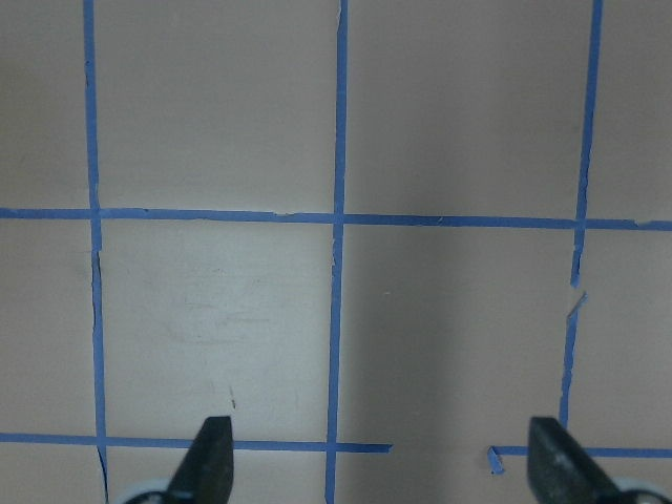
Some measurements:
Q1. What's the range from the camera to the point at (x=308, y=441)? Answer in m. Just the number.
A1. 0.510

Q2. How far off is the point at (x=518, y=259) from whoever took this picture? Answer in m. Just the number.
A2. 0.489

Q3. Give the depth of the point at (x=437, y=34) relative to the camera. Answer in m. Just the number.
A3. 0.464

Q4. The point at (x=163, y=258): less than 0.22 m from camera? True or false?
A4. false

